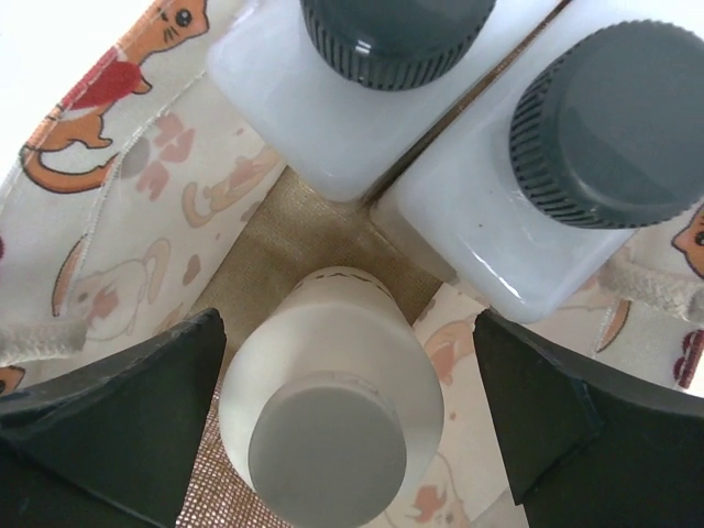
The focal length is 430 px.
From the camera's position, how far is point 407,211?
0.095 metres

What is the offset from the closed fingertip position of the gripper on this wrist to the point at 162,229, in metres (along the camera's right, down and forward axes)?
(-0.069, -0.032, 0.008)

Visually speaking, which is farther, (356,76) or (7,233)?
(7,233)

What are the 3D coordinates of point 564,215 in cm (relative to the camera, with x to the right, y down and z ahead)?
(4.0, -1.0, 8.0)

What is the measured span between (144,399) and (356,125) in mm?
74

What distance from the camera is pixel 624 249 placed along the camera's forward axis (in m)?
0.133

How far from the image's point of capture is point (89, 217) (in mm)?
118

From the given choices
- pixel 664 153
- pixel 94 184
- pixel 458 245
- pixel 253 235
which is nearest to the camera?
pixel 664 153

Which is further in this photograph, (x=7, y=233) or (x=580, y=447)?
(x=7, y=233)

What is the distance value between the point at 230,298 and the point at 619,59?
0.734ft

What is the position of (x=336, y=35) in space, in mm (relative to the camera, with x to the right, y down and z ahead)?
(-3, -39, 72)

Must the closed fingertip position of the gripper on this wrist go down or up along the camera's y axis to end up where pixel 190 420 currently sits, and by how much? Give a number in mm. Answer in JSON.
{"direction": "down", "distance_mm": 25}

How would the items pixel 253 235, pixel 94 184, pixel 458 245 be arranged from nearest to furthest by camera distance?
pixel 458 245, pixel 94 184, pixel 253 235

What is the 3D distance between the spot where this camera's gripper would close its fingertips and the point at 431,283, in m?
0.112

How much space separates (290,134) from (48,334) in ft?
0.273

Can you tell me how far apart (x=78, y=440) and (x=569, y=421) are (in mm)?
90

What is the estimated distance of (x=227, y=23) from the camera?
0.363 feet

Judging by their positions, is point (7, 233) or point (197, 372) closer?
point (7, 233)

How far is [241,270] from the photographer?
252mm

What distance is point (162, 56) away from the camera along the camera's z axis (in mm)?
105

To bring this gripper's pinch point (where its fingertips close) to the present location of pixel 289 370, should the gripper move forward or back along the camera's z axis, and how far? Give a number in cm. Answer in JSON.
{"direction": "back", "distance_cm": 3.7}

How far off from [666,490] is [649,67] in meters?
0.066

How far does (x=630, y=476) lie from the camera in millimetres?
67

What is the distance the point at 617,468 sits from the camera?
69mm

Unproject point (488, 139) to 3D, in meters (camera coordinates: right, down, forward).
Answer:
(0.028, -0.026, 0.088)

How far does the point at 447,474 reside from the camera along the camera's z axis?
0.161 m
